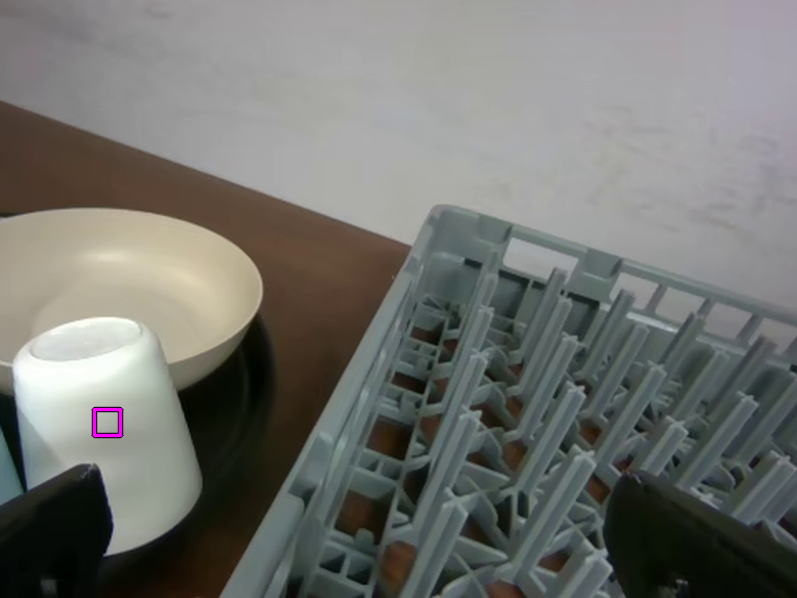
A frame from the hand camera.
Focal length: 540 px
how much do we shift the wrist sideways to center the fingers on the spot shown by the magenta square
The left-right offset of the spot shown by the magenta square with respect to the end effector is 4.0 inches left.

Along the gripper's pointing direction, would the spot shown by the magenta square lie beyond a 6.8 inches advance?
Nope

